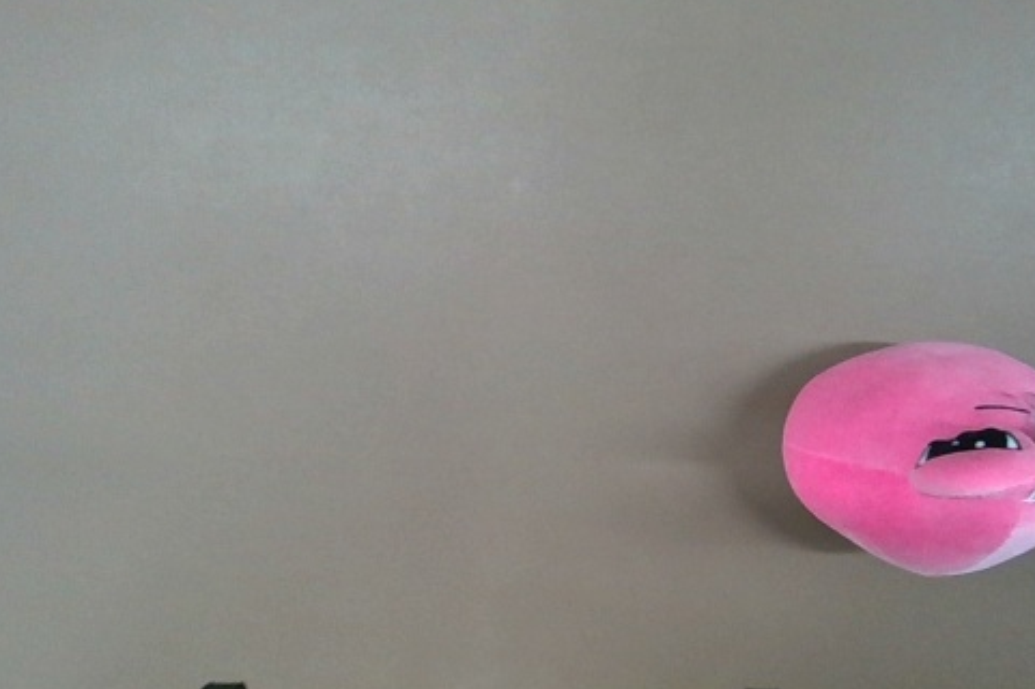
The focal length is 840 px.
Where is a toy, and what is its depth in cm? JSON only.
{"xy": [941, 455], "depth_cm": 43.7}
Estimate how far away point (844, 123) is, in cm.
55.4
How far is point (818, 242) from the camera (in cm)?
57.1
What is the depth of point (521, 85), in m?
0.56
